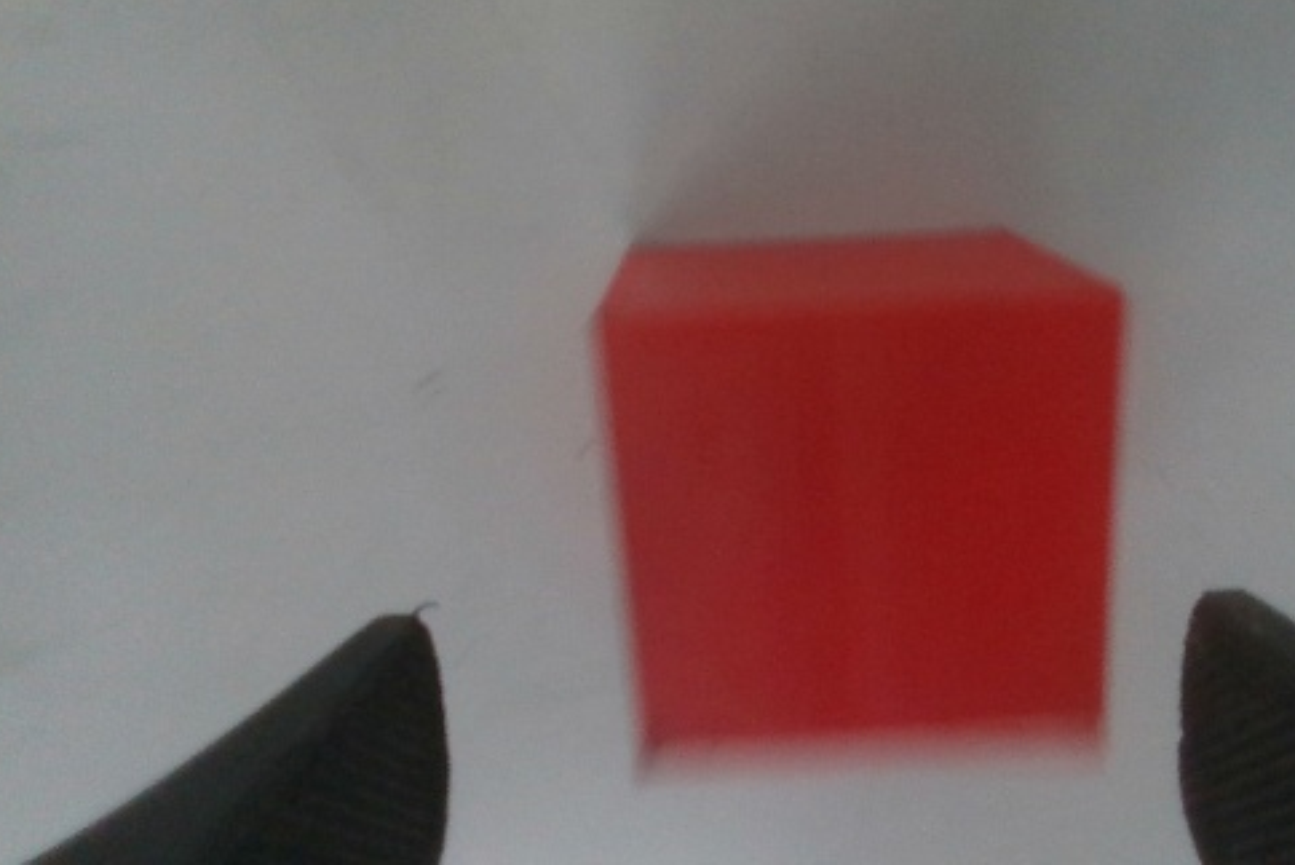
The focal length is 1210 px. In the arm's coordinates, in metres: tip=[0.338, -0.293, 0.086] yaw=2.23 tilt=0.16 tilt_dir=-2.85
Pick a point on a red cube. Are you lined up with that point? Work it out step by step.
Red cube: at (852, 504)
Spot straight below the gripper: (805, 590)
Offset right in the picture ~ 0.007 m
Offset up in the picture ~ 0.010 m
Picture right, in the arm's axes = (cos(yaw), sin(yaw)) = (cos(2.23), sin(2.23)) = (-0.612, 0.790)
Picture up, in the arm's axes = (-sin(yaw), cos(yaw)) = (-0.790, -0.612)
Move = offset right * picture right + offset up * picture up = 0.007 * (-0.612, 0.790) + 0.010 * (-0.790, -0.612) = (-0.012, -0.001) m
Goal = tip + move = (0.338, -0.293) + (-0.012, -0.001) = (0.326, -0.294) m
Distance to move = sqrt((-0.012)**2 + (-0.001)**2) = 0.012 m
Lined up (within 0.02 m)? 0.012 < 0.02, so yes
